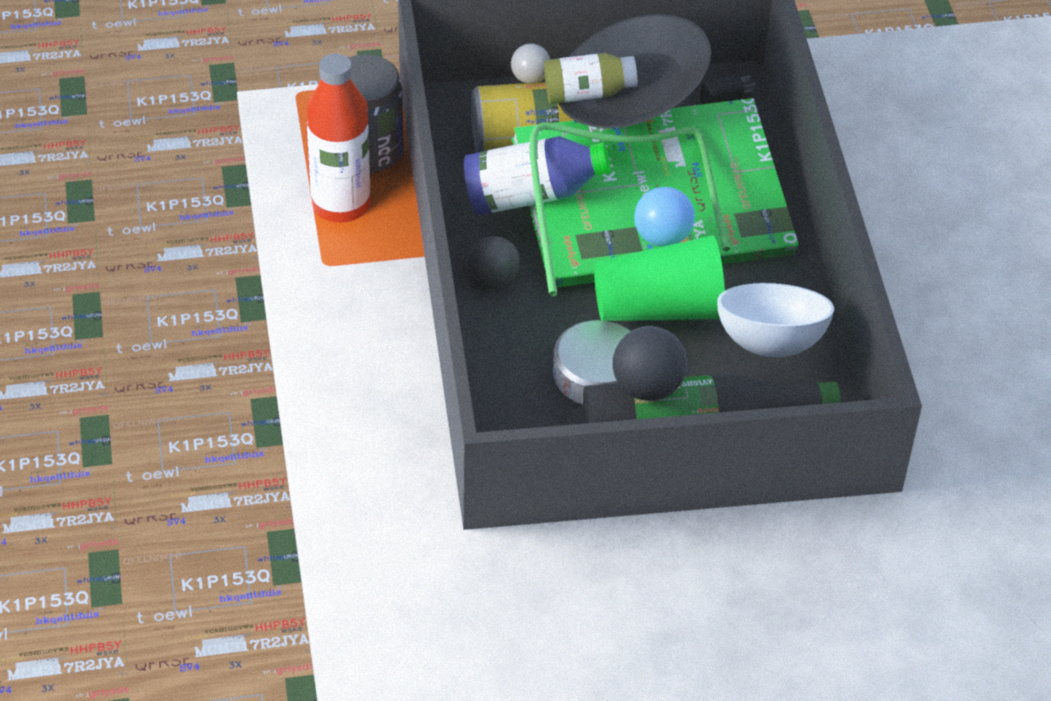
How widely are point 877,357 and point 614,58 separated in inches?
16.44

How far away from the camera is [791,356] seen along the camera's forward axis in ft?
7.456

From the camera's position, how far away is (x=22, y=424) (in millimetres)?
3288

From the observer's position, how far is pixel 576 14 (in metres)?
2.473

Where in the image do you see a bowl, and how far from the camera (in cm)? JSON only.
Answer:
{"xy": [774, 318], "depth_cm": 224.0}

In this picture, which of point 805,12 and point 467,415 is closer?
point 467,415

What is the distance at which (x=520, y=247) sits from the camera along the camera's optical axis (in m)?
2.359

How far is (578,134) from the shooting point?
2311mm

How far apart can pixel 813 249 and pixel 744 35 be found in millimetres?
285

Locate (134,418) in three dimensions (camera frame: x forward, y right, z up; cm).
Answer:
(330.1, -53.9, -9.3)

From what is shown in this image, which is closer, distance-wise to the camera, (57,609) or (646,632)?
(646,632)

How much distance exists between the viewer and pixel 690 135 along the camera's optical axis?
2.385 meters

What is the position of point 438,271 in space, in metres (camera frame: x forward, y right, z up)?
(2.185, -0.080, 0.072)

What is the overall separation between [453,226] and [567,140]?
6.15 inches

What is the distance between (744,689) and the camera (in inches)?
79.67

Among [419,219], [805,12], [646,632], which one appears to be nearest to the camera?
[646,632]

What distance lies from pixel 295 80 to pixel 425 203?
154.4 centimetres

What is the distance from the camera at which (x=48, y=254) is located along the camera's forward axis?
3505mm
